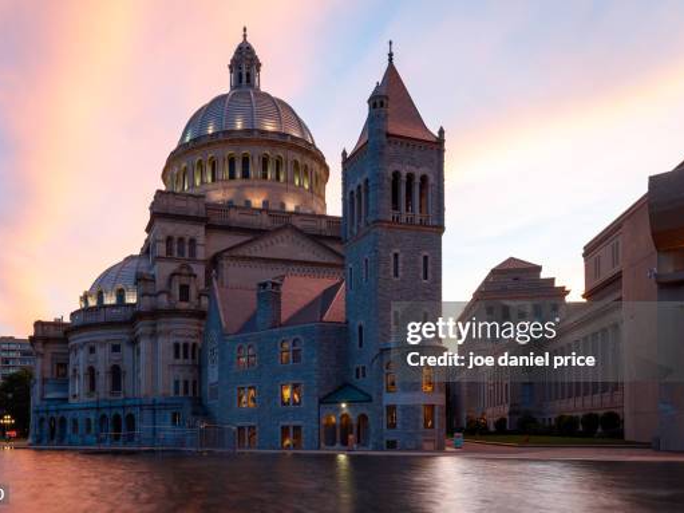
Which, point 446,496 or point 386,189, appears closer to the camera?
point 446,496

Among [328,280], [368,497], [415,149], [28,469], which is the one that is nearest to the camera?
[368,497]

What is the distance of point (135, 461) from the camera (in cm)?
4943

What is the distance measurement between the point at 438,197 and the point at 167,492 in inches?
1721

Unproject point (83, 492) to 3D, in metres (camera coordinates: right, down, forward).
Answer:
(-8.32, 7.59, 27.81)

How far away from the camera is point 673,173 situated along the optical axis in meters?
54.4

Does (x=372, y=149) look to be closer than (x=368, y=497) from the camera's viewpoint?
No

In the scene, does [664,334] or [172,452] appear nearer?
[664,334]

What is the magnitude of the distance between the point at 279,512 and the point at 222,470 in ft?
58.0

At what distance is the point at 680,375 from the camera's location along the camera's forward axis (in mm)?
55253

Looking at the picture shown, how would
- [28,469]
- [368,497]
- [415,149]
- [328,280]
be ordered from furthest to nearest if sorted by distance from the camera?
[328,280], [415,149], [28,469], [368,497]

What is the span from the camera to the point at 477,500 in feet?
81.3

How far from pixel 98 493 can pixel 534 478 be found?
1600 centimetres

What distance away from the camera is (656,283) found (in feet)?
188

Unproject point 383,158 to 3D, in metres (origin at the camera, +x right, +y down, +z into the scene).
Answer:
(3.10, -7.33, 65.37)

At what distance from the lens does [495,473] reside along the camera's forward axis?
1416 inches

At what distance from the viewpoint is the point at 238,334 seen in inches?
2929

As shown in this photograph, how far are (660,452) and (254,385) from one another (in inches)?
1253

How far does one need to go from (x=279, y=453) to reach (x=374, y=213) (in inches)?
739

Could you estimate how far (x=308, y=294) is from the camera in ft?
247

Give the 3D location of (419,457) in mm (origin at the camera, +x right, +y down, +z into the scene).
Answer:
(4571, 11837, 51464)

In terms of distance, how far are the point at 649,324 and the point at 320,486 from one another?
3674 cm

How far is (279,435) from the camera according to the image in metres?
68.6
